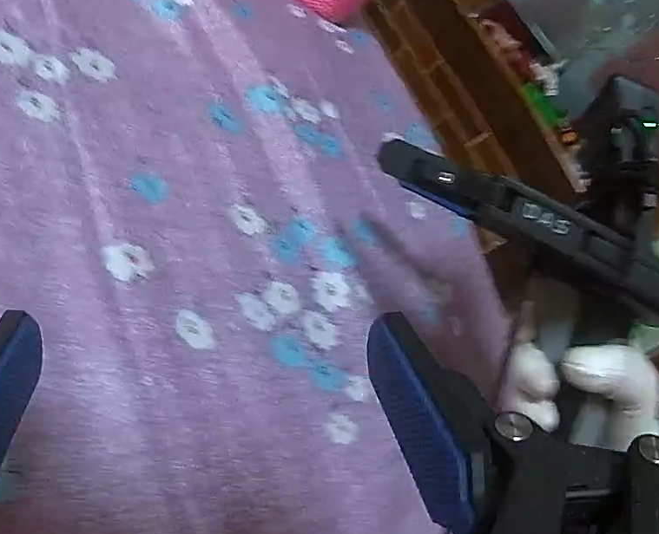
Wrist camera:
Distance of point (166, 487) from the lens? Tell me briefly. It's 17.1 cm away.
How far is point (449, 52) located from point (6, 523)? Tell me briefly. I'd say 115.5 cm.
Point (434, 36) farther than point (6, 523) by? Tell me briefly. by 97.9 cm
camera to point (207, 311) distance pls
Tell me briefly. Estimated at 22.7 cm.
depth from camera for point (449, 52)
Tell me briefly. Approximately 108.1 cm.
